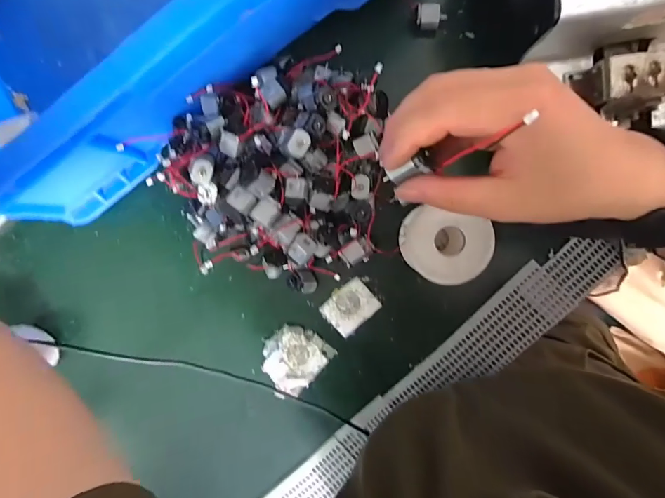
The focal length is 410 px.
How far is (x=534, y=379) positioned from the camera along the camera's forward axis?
292mm

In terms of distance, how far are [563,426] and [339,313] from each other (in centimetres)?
19.4

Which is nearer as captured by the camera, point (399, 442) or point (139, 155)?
point (399, 442)

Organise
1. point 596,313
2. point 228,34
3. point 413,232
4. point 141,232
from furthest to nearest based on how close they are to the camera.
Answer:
point 596,313, point 141,232, point 413,232, point 228,34

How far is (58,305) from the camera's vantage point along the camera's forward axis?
398 millimetres

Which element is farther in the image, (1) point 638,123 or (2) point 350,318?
(2) point 350,318

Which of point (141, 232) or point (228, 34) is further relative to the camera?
point (141, 232)

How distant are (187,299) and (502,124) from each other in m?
0.32

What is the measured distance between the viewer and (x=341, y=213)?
352mm

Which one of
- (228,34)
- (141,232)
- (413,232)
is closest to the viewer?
(228,34)

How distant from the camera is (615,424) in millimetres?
230

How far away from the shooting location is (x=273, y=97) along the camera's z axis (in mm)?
320

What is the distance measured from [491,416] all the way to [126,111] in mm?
311

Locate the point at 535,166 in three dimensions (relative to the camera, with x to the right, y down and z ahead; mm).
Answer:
(86, -35, 174)

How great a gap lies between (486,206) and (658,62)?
162mm

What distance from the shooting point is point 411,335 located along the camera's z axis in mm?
376

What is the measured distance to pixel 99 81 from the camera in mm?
246

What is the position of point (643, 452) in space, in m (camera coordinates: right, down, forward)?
(0.158, 0.104, 0.209)

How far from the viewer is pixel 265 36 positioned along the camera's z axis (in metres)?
0.31

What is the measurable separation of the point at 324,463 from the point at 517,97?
1.147ft

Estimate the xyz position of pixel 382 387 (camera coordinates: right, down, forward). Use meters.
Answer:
(0.046, 0.128, 0.378)

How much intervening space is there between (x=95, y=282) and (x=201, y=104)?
0.662 feet

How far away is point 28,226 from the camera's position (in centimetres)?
39.5
